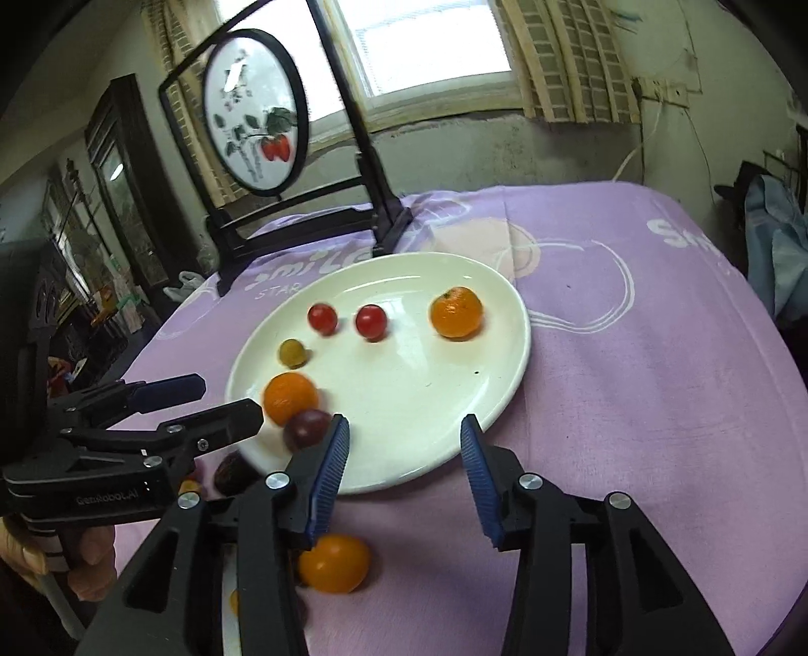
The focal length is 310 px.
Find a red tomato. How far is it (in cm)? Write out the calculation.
Pixel: (371, 320)
Endpoints: (356, 314), (386, 329)
Size in pixels = √((386 - 356)² + (329 - 314)²) = 34 px
Actual size ≈ 2.9 cm
Distance from the camera = focal length · actual size / size in pixels = 310 · 2.9 / 34 = 26.4 cm
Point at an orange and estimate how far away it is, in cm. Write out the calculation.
Pixel: (455, 313)
Endpoints: (435, 328), (479, 299)
Size in pixels = √((479 - 435)² + (328 - 299)²) = 53 px
Actual size ≈ 4.2 cm
Distance from the camera = focal length · actual size / size in pixels = 310 · 4.2 / 53 = 24.6 cm
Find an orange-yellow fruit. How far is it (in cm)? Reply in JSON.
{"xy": [338, 563], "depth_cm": 12.5}
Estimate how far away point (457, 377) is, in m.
0.223
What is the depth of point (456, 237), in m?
0.367
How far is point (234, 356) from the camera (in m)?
0.333
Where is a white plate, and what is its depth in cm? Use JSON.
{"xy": [405, 390], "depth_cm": 22.9}
